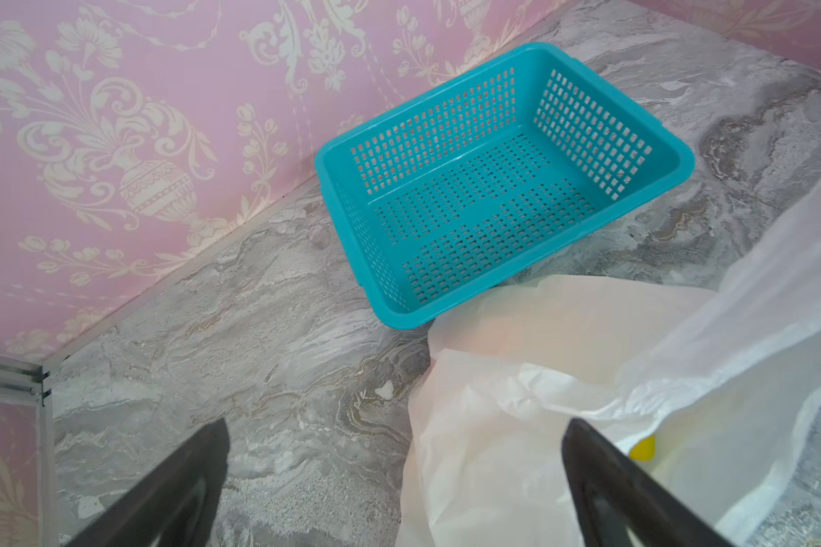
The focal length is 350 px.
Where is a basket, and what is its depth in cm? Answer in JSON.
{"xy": [517, 157], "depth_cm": 52.5}
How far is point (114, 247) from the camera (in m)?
0.49
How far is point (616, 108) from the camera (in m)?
0.41
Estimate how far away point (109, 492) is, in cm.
40.1
